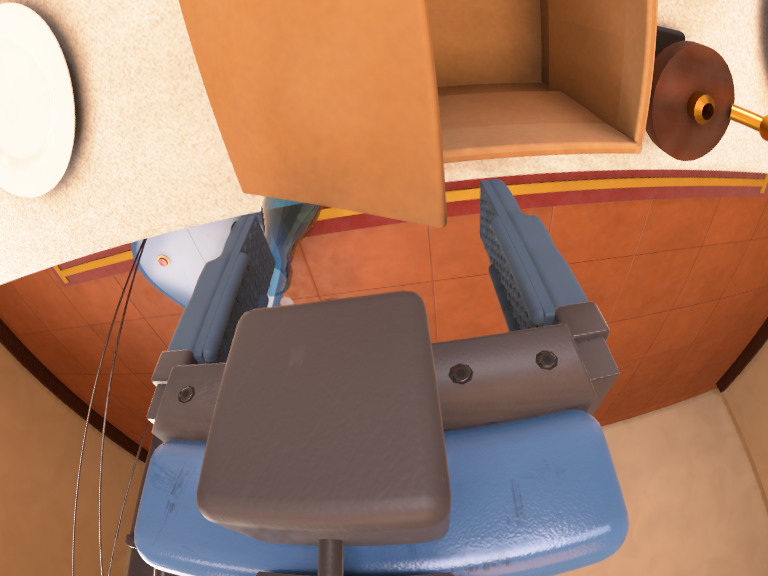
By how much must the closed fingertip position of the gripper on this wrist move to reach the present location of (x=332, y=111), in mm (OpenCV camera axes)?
(-13, -37, -32)

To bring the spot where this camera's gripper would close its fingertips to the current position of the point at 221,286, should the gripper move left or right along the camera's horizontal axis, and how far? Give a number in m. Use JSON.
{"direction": "left", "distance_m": 0.049}

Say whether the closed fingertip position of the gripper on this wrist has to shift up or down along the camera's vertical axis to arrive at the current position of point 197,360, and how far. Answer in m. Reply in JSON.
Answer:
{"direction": "down", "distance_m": 0.049}

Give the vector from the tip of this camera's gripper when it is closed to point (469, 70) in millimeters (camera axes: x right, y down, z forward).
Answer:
(82, -165, 125)

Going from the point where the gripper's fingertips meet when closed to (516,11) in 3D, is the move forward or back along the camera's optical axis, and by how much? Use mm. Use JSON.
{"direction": "forward", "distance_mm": 84}

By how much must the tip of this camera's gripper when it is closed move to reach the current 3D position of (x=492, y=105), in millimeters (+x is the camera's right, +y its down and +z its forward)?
(82, -100, 73)

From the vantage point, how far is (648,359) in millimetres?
2056

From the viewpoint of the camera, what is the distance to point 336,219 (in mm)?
1248

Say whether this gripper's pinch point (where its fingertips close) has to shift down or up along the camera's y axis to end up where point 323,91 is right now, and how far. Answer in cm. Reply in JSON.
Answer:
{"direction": "up", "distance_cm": 4.3}

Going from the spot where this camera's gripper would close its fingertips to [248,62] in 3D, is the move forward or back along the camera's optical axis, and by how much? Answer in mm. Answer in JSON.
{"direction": "back", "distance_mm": 31}

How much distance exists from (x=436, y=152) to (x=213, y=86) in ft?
0.375

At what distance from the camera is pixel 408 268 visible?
143.7 cm

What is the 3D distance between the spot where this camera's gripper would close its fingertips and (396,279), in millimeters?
1320

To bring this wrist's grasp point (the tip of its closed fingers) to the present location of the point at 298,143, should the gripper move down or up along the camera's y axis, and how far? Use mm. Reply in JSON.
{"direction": "up", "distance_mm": 33}

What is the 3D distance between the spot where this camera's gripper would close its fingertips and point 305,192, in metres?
0.035

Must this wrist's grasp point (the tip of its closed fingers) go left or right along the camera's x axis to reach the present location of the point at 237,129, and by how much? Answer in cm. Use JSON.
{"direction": "left", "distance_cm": 6.5}

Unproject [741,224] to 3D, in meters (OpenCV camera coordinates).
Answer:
(1.903, -0.338, 1.269)

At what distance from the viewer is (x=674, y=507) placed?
2047mm

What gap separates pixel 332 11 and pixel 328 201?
0.271 feet
